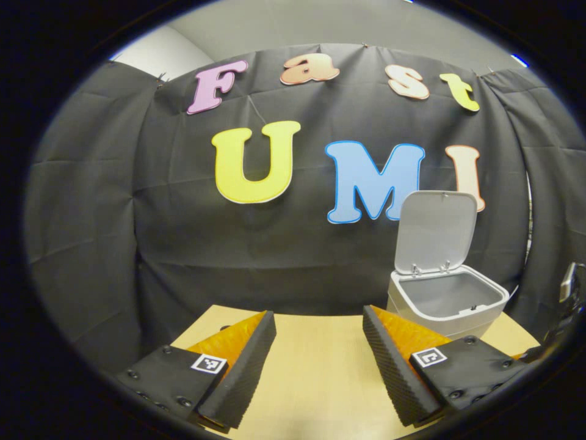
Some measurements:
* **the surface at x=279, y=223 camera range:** 682mm
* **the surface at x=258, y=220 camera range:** 690mm
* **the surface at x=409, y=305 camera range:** 245mm
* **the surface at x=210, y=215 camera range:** 708mm
